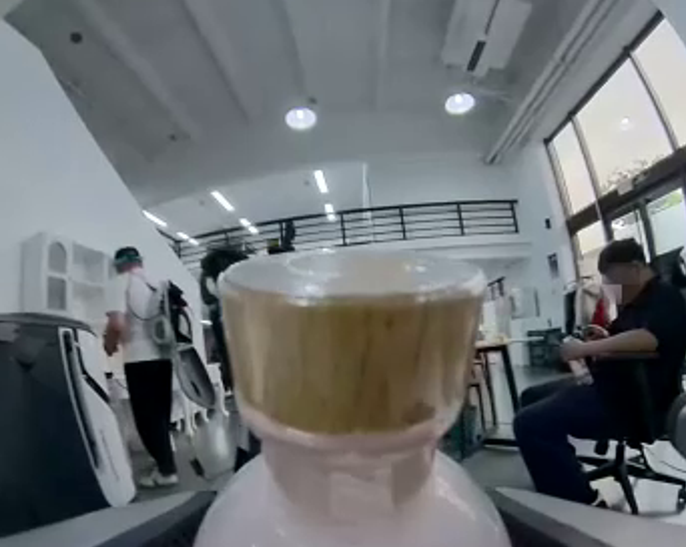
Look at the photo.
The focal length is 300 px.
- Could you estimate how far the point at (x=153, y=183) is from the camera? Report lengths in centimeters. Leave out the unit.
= 638
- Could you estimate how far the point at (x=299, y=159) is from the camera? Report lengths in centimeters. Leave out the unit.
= 665
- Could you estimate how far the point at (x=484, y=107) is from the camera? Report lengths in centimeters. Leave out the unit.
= 622
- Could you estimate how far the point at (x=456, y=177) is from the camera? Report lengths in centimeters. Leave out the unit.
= 683
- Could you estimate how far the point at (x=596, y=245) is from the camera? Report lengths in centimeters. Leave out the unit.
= 472
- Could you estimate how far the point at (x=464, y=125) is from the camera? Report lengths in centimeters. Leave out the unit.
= 665
